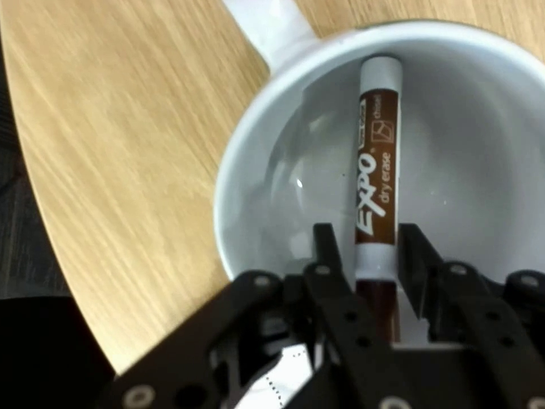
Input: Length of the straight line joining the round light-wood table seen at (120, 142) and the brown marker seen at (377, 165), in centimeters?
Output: 12.7 centimeters
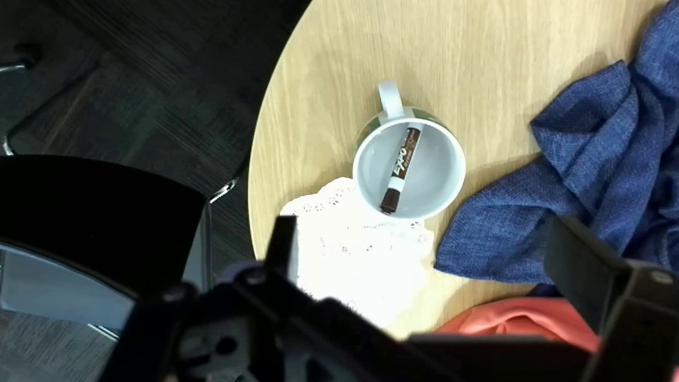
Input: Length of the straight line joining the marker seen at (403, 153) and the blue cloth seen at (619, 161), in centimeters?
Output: 26.2 centimeters
